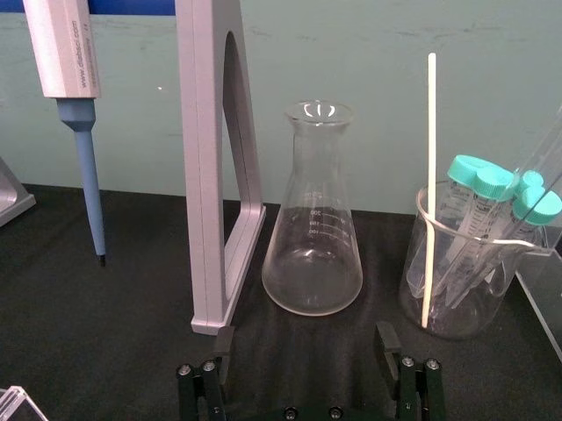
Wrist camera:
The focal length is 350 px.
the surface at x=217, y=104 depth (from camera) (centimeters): 20.0
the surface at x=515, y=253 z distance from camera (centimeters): 20.6
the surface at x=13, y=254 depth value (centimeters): 33.3
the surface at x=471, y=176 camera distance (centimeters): 21.4
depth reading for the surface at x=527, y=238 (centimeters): 20.1
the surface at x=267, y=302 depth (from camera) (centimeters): 28.3
